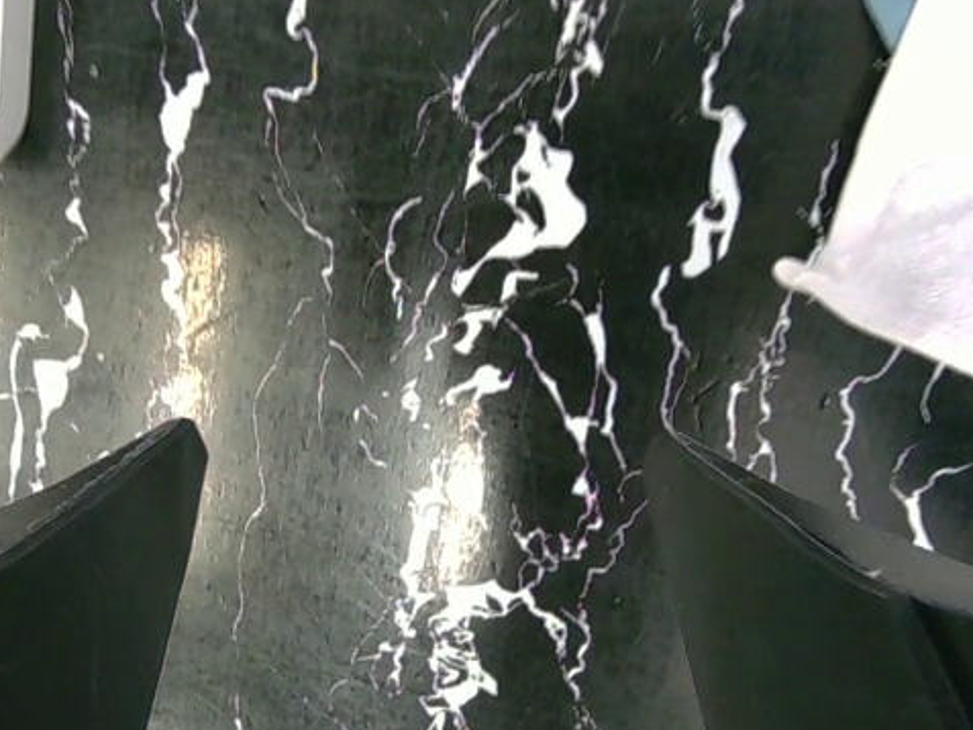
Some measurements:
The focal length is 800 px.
Question: Tell me whether the jaws would still fall short of the off-white cloth at 967,231 once pushed 0.03 m along their axis.
a) No
b) Yes
Answer: b

Question: Is the off-white cloth at 967,231 left or right of the robot hand?
a) left
b) right
Answer: b

